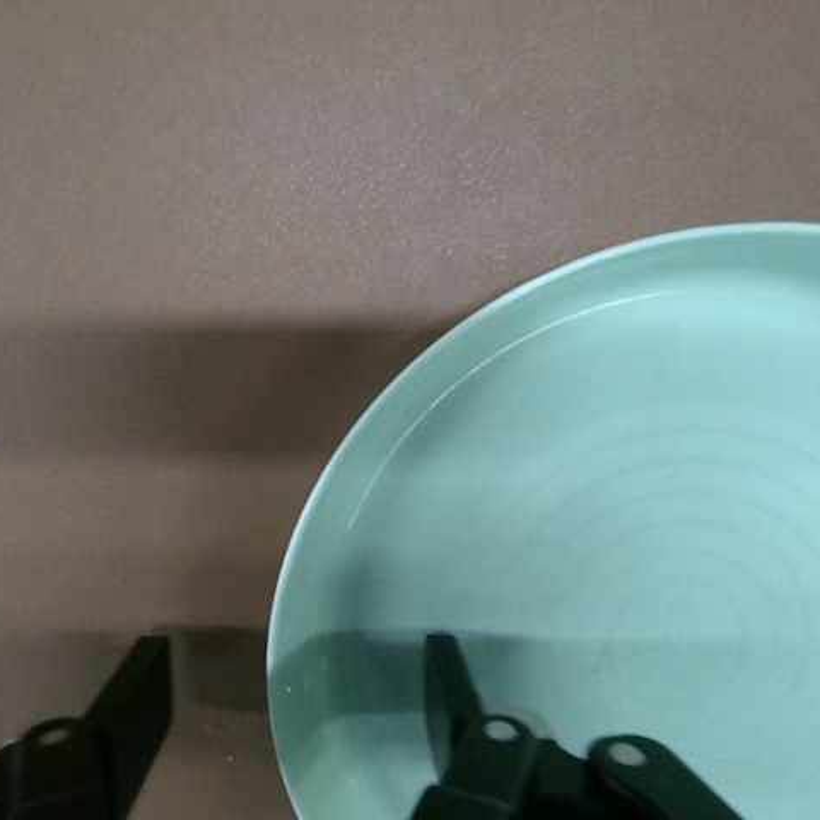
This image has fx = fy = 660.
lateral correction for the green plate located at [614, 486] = right
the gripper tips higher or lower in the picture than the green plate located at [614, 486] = lower
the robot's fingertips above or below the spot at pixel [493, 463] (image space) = below
